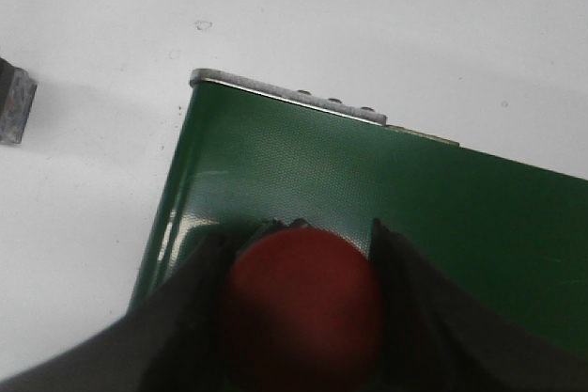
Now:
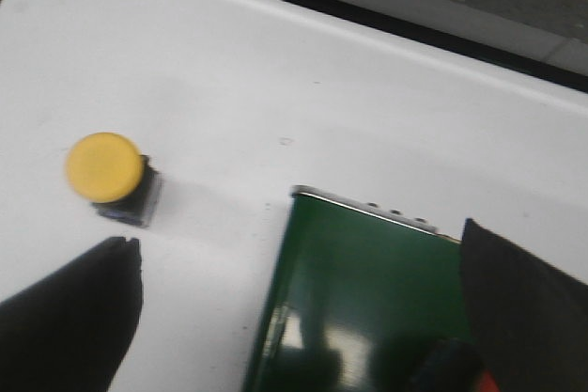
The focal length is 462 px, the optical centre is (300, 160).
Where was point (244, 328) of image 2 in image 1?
hidden
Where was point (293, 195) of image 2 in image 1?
[194, 82]
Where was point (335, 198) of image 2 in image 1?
[251, 85]
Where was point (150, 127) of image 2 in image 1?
[12, 12]
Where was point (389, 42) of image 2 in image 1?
out of view
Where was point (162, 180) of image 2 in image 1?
[32, 82]
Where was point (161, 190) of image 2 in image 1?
[31, 95]
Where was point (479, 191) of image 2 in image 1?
[447, 79]
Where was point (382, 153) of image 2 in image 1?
[326, 37]
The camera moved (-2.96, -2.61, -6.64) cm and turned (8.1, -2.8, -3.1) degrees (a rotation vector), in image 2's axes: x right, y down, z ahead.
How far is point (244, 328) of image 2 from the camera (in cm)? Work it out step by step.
Match in image 1: hidden, so can't triangulate
Depth by eye ~ 29.0 cm
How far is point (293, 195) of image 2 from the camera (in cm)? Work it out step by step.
Match in image 1: (194, 82)
Lens distortion: small
Corrected for the turn = (194, 82) rotated by (-8.1, 2.8, 3.1) degrees = (221, 144)
Shift in x = 221 - 293 = -72 px
Pixels from centre = 221 - 300 = -79 px
Depth = (focal length * move right - pixels from centre * move ahead) / shift = (462 * (-2.96) - (-79) * (-6.64)) / (-72) = (-1367.52 - 524.56) / (-72) = -1892.08 / (-72) = 26.3 cm
